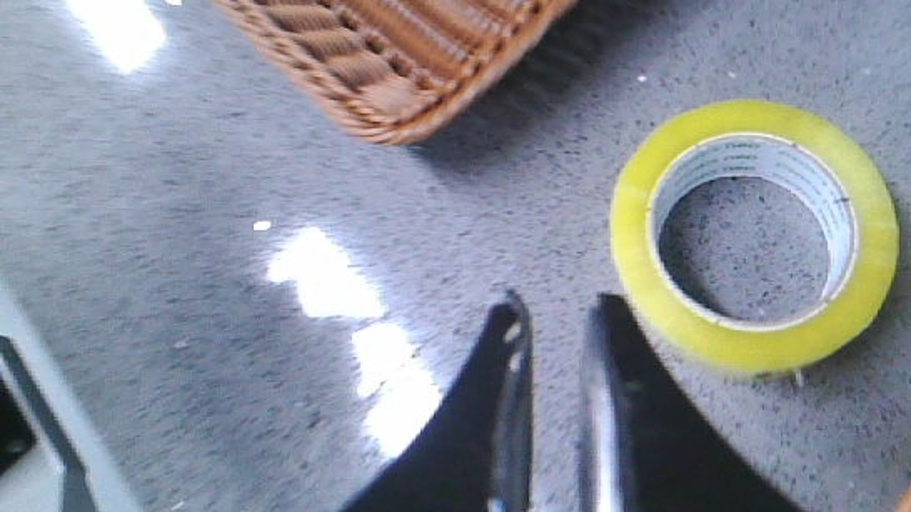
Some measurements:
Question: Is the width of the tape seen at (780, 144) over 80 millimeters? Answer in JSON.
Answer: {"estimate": true}

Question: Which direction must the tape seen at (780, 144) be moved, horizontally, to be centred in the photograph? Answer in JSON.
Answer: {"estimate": "left"}

